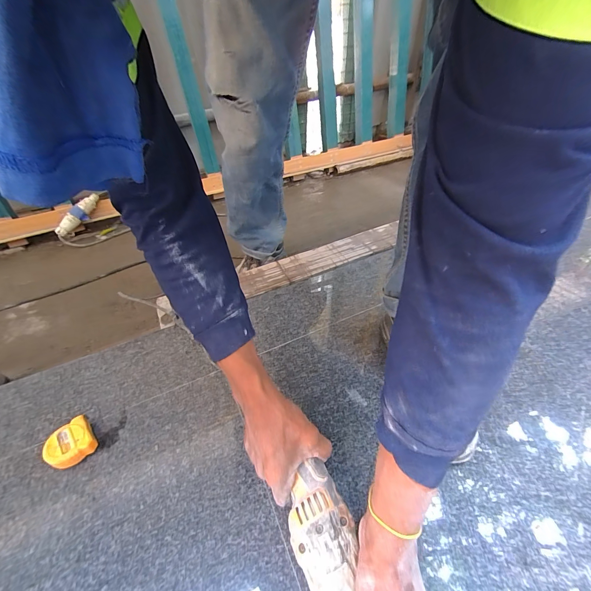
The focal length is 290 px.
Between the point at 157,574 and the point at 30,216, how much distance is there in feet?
4.694

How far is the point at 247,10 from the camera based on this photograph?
1.308 feet

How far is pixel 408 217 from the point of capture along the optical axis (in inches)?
14.79

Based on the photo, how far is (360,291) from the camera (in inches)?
25.61

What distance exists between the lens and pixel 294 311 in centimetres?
61.7

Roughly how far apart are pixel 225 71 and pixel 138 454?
59.3 cm

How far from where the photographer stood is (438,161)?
15.9cm

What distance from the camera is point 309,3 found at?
0.411 metres

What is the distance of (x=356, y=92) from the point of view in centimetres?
134.9

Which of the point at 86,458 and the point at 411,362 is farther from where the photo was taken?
the point at 86,458

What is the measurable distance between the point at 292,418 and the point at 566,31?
0.345m

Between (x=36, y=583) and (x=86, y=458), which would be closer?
(x=36, y=583)

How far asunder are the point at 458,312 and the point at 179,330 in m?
0.536

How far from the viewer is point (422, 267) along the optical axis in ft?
0.648

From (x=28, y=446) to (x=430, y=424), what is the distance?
1.877 feet

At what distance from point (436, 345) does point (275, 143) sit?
473 mm

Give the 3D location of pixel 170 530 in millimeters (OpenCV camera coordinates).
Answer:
(-156, 294, 358)

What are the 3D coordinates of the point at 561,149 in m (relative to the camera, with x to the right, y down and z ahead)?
(0.115, -0.063, 0.123)

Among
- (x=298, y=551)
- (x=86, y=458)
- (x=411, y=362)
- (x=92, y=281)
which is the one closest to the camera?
(x=411, y=362)

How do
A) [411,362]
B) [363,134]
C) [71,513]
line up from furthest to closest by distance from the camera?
[363,134], [71,513], [411,362]

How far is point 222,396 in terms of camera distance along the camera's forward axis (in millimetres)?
486

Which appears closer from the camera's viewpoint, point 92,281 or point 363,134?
point 92,281

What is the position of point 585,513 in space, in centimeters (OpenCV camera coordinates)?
(35.6, 26.8, 35.1)
